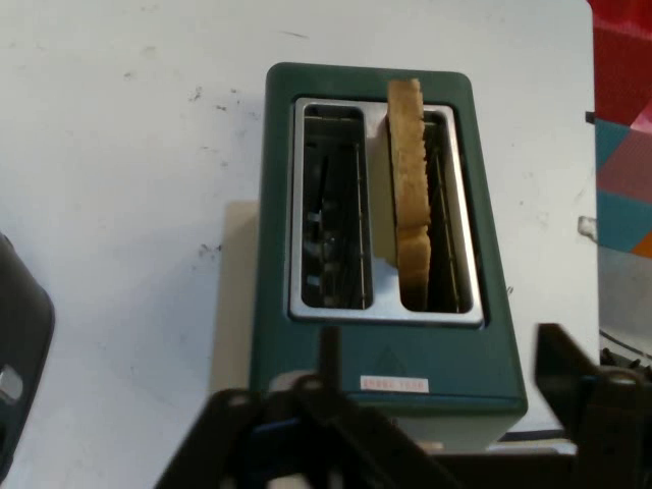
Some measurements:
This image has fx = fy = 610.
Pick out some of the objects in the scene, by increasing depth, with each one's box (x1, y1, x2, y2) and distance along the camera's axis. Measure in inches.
1. green toaster: [250, 63, 527, 450]; 10.7 in
2. bread slice: [388, 79, 431, 311]; 10.8 in
3. black plastic object: [0, 233, 54, 483]; 15.3 in
4. colorful patterned cloth: [589, 0, 652, 258]; 31.4 in

